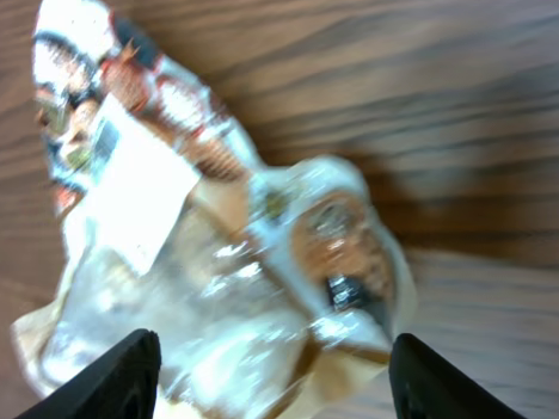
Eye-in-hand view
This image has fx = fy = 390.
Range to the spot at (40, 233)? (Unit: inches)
Around 8.2 in.

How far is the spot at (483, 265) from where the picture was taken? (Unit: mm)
About 113 mm.

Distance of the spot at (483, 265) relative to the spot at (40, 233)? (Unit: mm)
Just about 210 mm.

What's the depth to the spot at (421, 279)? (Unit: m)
I'd estimate 0.122 m.

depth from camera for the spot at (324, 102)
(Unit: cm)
Close to 12.4 cm.

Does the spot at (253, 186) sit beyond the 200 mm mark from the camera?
no

